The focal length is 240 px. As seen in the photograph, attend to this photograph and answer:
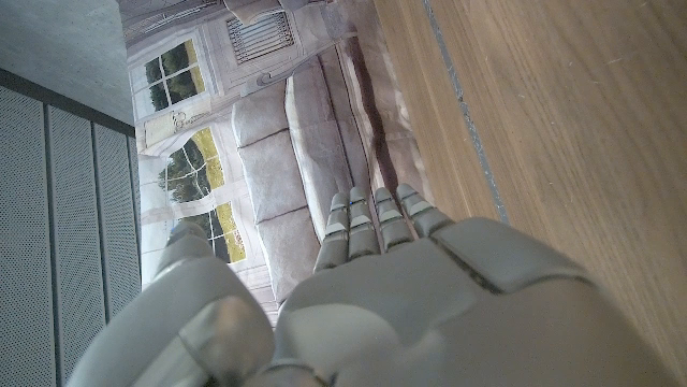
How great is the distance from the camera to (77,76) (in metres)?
1.203

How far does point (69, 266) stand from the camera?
1.097 m

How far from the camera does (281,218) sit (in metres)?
0.590

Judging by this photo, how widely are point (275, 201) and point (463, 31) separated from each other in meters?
0.478

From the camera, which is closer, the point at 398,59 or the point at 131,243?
the point at 398,59

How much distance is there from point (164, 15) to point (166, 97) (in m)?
0.279

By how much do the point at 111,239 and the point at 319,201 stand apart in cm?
139.5

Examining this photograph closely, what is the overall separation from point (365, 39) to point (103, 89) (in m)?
1.530

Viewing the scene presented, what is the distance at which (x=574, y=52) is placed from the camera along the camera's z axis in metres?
0.176

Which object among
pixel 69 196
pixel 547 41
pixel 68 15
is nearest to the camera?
pixel 547 41

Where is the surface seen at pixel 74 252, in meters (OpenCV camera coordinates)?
(-1.236, 0.229, 1.129)

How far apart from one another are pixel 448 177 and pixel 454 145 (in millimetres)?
80

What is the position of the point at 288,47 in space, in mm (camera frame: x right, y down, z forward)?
(-153, -425, 737)

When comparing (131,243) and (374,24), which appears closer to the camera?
(374,24)

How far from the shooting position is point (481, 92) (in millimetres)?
297

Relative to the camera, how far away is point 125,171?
1.477 m

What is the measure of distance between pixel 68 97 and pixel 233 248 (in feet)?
4.815

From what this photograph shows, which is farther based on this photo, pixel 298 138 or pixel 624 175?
pixel 298 138

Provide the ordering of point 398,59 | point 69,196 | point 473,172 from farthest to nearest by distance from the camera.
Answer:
point 69,196 → point 398,59 → point 473,172

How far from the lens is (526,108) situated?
0.233 meters

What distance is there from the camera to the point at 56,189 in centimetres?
112.2

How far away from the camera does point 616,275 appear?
18.6 centimetres

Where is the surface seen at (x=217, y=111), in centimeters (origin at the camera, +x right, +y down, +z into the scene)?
(-36.7, -24.5, 73.2)
